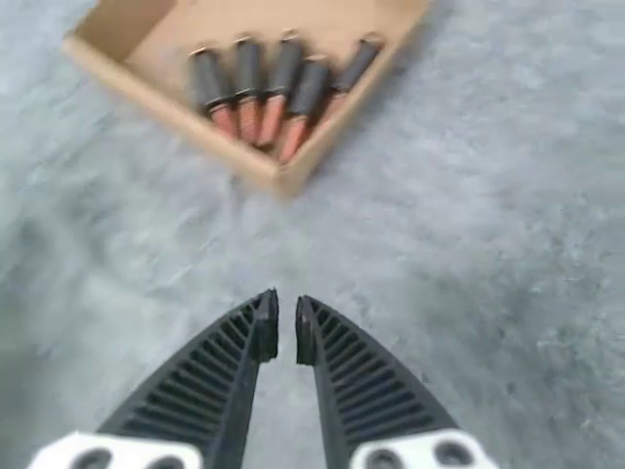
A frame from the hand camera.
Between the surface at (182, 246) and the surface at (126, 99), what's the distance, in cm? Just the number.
11.5
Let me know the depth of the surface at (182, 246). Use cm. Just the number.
25.1
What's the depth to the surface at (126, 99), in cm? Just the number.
29.1
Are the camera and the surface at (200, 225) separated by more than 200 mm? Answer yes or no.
yes
